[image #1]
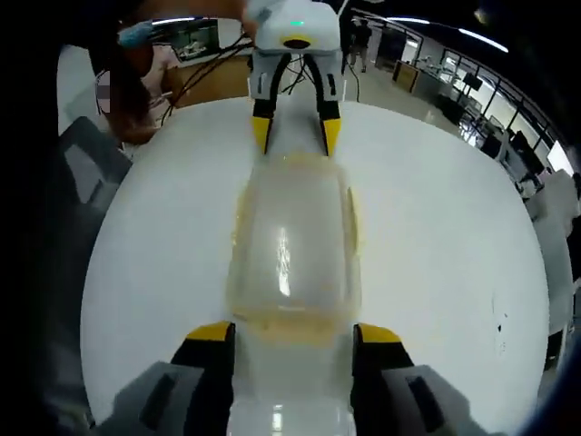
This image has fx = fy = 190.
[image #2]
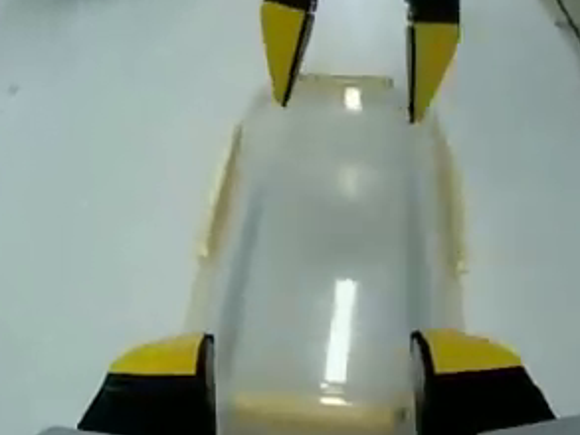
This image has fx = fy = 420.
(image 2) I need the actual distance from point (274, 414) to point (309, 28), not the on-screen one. 7.5 inches.
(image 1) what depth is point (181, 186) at 8.0 inches.
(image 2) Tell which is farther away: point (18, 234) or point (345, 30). Point (345, 30).
